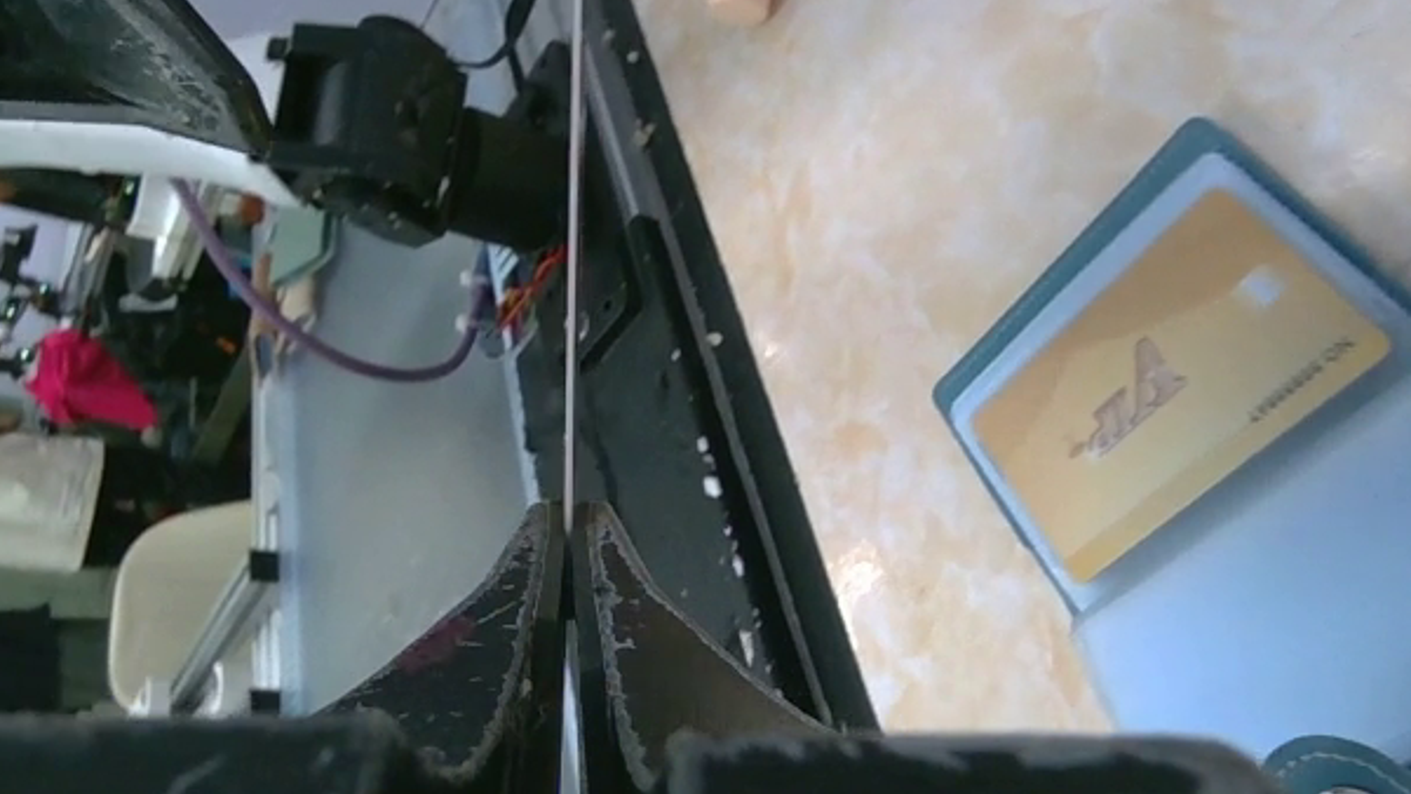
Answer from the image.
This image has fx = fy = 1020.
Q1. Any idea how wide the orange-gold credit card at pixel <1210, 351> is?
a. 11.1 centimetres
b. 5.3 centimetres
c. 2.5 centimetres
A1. b.

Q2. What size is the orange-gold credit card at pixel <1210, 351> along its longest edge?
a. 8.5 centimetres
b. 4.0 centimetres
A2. a.

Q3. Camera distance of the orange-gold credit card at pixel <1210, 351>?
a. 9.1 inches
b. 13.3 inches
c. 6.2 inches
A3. a.

